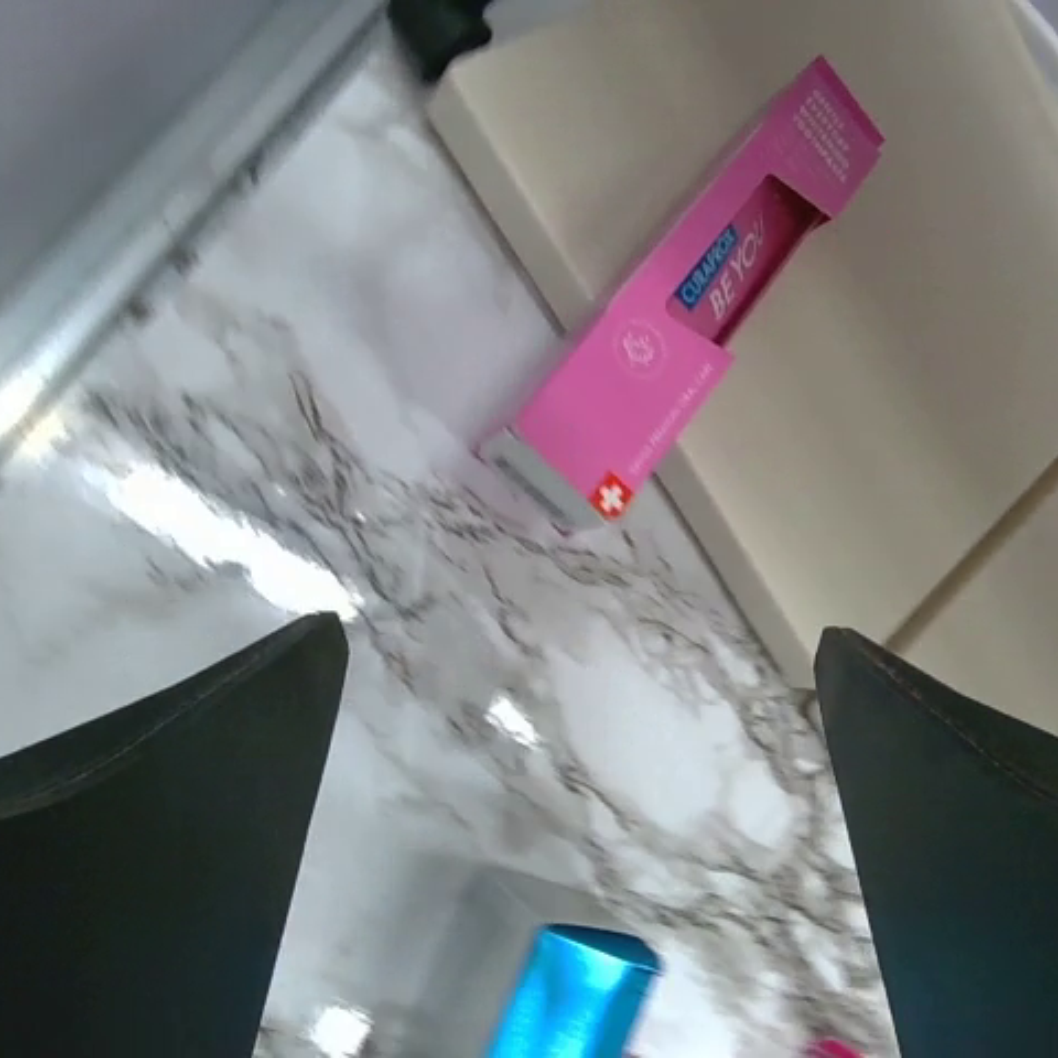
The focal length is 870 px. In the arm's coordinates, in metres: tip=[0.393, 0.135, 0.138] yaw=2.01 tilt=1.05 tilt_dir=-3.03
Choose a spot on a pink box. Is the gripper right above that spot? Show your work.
Pink box: at (607, 417)
Going straight down, the gripper lands at: (389, 634)
Error right in the picture ≈ 0.038 m
Error up in the picture ≈ 0.055 m
Picture right, in the arm's axes = (cos(yaw), sin(yaw)) = (cos(2.01), sin(2.01)) = (-0.425, 0.905)
Picture up, in the arm's axes = (-sin(yaw), cos(yaw)) = (-0.905, -0.425)
Move = error right × picture right + error up × picture up = 0.038 × (-0.425, 0.905) + 0.055 × (-0.905, -0.425) = (-0.066, 0.011) m
Goal = tip + move = (0.393, 0.135) + (-0.066, 0.011) = (0.327, 0.146) m
Distance to move = √((-0.066)² + 0.011²) = 0.067 m
Lined up (within 0.02 m)? 0.067 ≥ 0.02, so no
